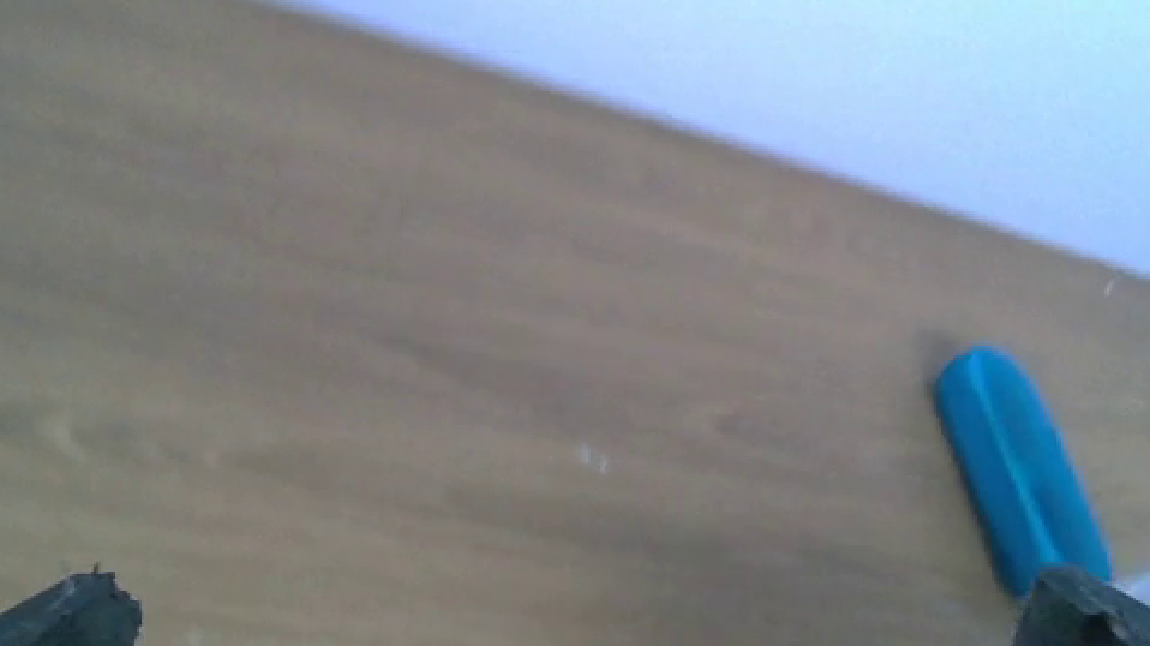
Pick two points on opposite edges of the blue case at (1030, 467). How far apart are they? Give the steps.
Actual span: about 6.0 cm
Edge pixels: (969, 490), (1066, 455)
Span in pixels = sqrt((1066 - 969)^2 + (490 - 455)^2) = 103 px
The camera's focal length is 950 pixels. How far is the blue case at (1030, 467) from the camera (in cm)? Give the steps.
Depth = focal length * actual span / span in pixels = 950 * 6.0 / 103 = 55.3 cm
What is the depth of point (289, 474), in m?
0.40
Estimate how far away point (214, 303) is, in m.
0.43
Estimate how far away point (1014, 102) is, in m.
0.62
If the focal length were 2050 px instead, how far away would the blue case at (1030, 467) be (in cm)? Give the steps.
Depth = focal length * actual span / span in pixels = 2050 * 6.0 / 103 = 119.4 cm
